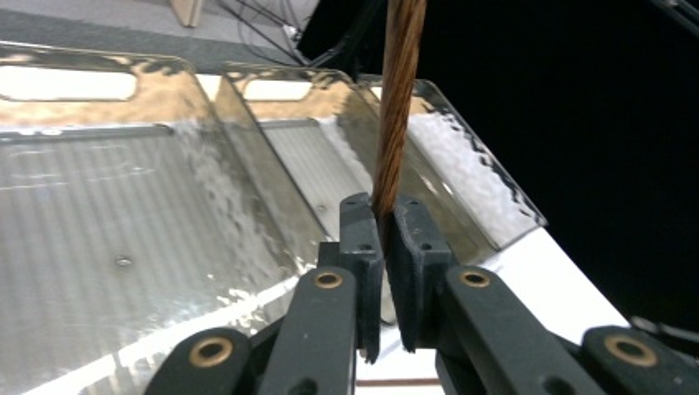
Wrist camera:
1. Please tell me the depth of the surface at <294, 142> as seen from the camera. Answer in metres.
From where the picture was taken, the surface at <294, 142> is about 0.419 metres away.
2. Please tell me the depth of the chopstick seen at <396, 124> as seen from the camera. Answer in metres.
From where the picture was taken, the chopstick seen at <396, 124> is about 0.085 metres away.
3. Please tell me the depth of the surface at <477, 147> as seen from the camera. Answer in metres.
From where the picture was taken, the surface at <477, 147> is about 0.501 metres away.
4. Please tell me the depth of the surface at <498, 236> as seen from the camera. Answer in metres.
From where the picture was taken, the surface at <498, 236> is about 0.490 metres away.
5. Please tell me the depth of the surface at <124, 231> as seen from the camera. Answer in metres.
From where the picture was taken, the surface at <124, 231> is about 0.261 metres away.
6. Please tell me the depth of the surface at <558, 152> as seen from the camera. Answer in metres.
From where the picture was taken, the surface at <558, 152> is about 1.111 metres away.
